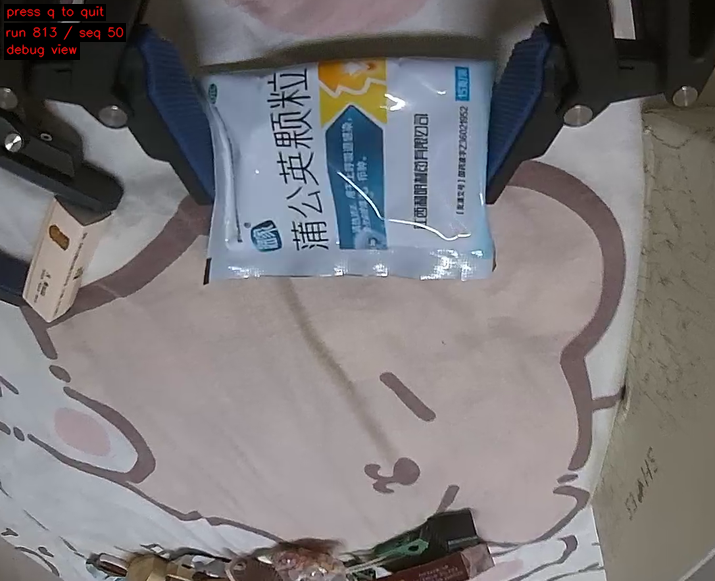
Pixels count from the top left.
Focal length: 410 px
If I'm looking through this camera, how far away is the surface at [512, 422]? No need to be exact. Its depth is about 18 centimetres.
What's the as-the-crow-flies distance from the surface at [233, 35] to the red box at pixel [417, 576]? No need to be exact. Somewhere around 31 centimetres.
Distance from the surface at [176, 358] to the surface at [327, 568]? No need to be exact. About 19 centimetres apart.
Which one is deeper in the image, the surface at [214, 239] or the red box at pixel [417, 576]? Looks like the red box at pixel [417, 576].
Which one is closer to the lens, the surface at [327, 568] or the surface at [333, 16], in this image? The surface at [333, 16] is closer to the camera.
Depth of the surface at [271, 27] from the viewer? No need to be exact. 10 centimetres or so.
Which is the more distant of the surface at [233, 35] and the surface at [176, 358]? The surface at [176, 358] is further.
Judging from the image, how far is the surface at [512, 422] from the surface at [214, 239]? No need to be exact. 16 centimetres
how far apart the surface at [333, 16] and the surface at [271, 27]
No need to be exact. Straight line: 2 centimetres.
